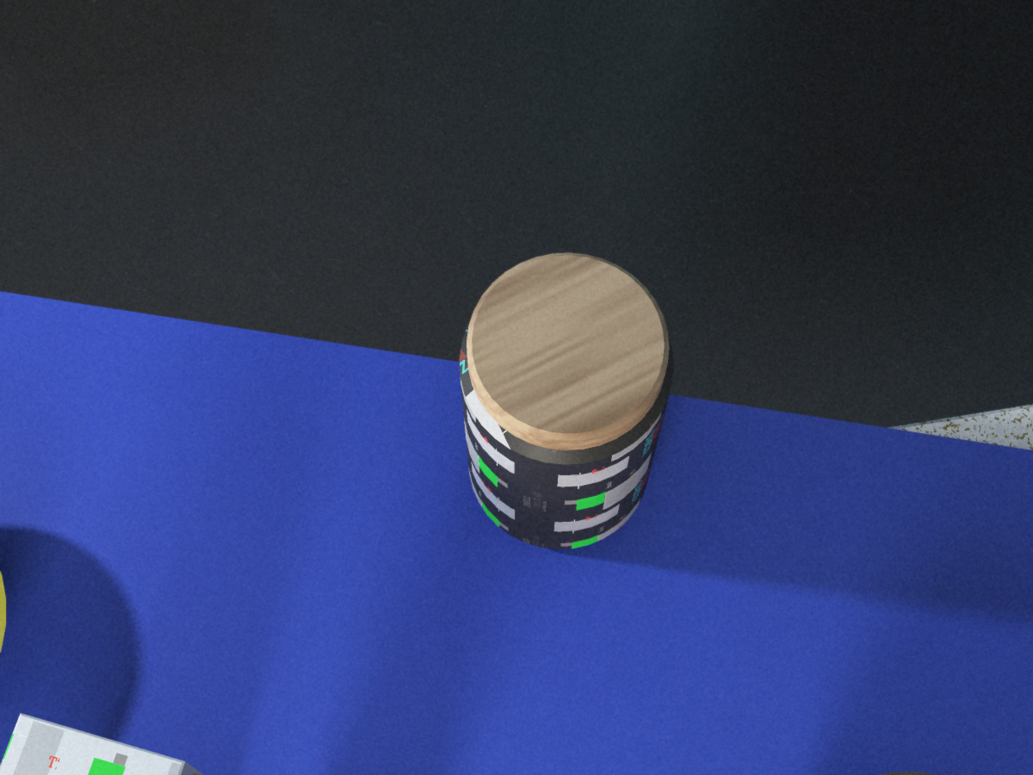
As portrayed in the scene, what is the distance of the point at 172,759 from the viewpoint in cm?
57.9

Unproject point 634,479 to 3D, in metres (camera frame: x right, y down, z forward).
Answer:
(0.048, 0.037, 0.659)

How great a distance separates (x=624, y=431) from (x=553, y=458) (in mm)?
28

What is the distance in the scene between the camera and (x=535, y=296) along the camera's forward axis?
0.60m

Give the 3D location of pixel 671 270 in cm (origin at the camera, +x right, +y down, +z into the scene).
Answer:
(15.1, -11.3, 157.7)

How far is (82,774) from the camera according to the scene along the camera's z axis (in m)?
0.58

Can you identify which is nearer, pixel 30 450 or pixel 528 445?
pixel 528 445

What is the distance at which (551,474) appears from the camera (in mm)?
614

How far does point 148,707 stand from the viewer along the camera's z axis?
696mm

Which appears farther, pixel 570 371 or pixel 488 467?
pixel 488 467

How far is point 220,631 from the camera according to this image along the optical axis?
0.71 m

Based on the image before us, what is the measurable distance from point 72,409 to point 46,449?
22mm

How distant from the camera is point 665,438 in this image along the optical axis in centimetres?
73.9

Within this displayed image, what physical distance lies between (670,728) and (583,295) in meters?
0.20

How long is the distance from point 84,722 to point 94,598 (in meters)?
0.05

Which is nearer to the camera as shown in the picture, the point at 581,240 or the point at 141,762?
the point at 141,762

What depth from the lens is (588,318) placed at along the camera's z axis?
0.60m
